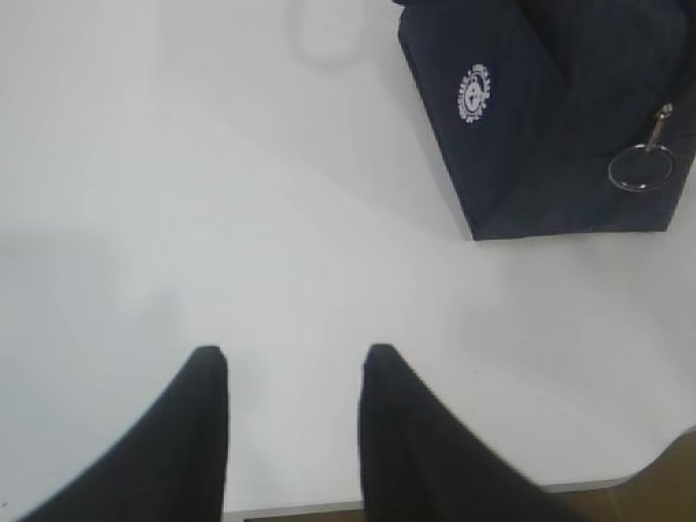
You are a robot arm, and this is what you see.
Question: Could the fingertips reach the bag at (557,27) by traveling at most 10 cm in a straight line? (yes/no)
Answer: no

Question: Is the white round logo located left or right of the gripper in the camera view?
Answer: right

